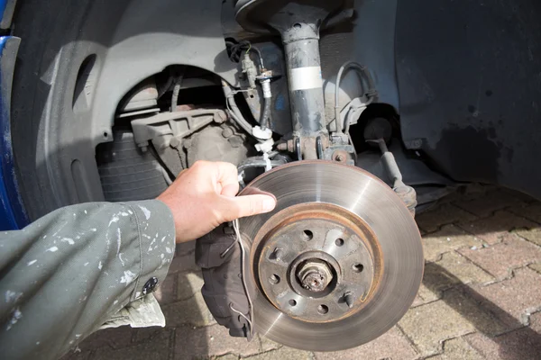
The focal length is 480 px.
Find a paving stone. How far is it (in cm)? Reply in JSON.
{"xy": [445, 321], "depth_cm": 89.7}
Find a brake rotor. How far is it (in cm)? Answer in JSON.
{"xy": [330, 257], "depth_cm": 68.4}
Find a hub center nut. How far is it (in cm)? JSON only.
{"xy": [315, 274], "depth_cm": 67.3}
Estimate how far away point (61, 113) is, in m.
0.807
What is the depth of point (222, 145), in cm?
102.7
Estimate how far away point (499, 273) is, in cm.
100.8
